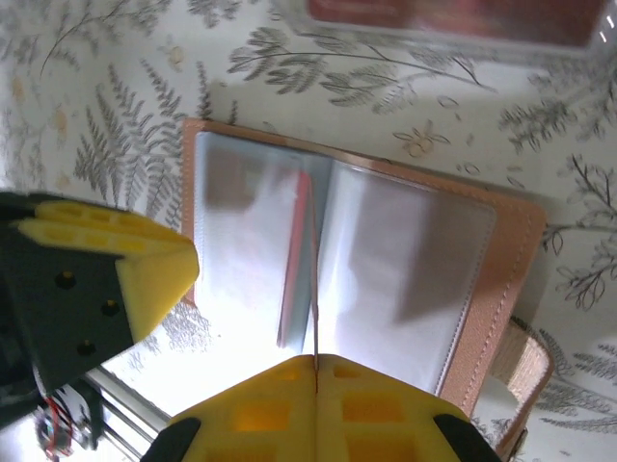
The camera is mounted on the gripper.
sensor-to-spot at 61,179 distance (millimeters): 272
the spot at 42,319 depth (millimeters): 123
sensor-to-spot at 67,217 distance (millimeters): 148
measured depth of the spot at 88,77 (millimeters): 226
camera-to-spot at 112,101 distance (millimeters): 219
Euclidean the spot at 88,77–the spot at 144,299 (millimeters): 165
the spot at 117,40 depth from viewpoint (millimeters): 205
